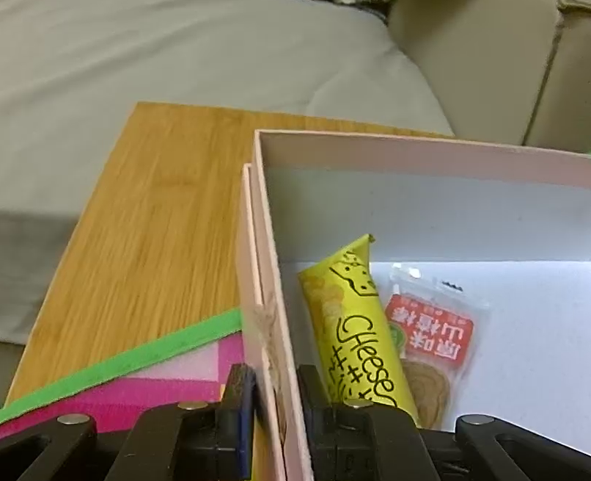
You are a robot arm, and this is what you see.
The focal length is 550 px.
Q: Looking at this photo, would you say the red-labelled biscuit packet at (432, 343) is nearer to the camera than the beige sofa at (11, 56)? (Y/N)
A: Y.
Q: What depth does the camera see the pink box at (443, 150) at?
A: About 20.5 cm from the camera.
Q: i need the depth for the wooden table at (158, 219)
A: It's about 26.8 cm away.
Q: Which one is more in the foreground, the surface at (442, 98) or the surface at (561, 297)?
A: The surface at (561, 297), it seems.
